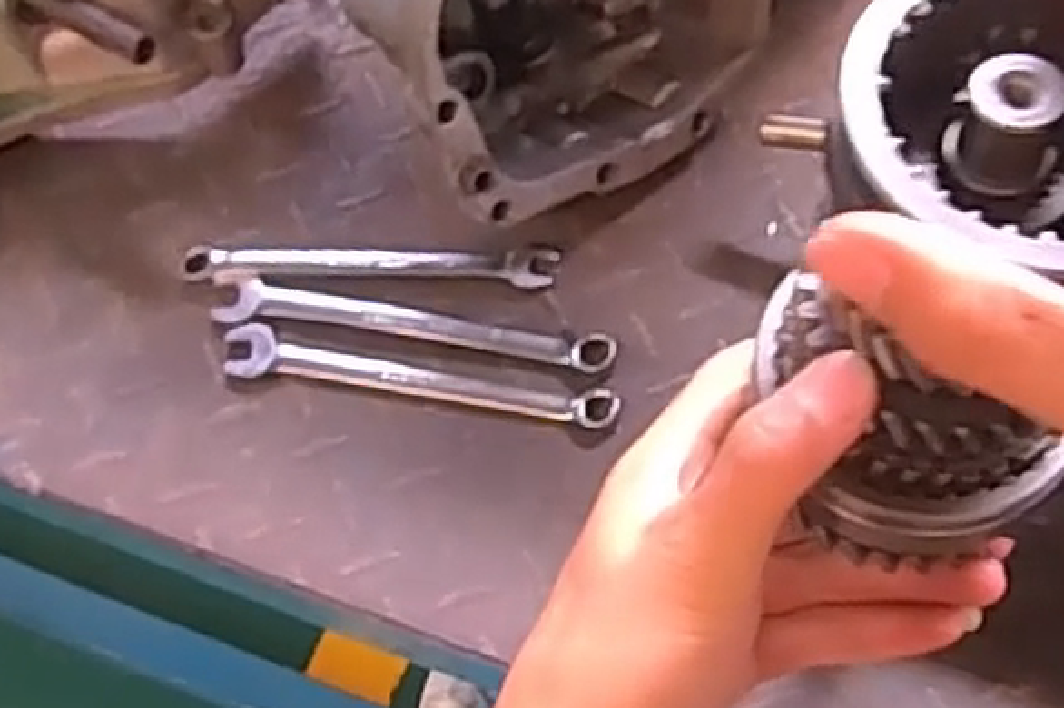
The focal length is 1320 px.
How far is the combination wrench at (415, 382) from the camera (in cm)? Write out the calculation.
Edges: (222, 348), (621, 409)
Actual size parallel to the image plane ~ 16.4 cm
Apparent size = sqrt((621 - 222)**2 + (409 - 348)**2) = 404 px
Distance = focal length * actual size / apparent size = 1320 * 16.4 / 404 = 53.6 cm
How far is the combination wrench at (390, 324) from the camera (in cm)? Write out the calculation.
Edges: (227, 301), (616, 357)
Actual size parallel to the image plane ~ 16.3 cm
Apparent size = sqrt((616 - 227)**2 + (357 - 301)**2) = 393 px
Distance = focal length * actual size / apparent size = 1320 * 16.3 / 393 = 54.7 cm
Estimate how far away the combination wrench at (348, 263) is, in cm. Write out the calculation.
Edges: (180, 268), (559, 268)
Actual size parallel to the image plane ~ 16.0 cm
Apparent size = 559 - 180 = 379 px
Distance = focal length * actual size / apparent size = 1320 * 16.0 / 379 = 55.7 cm
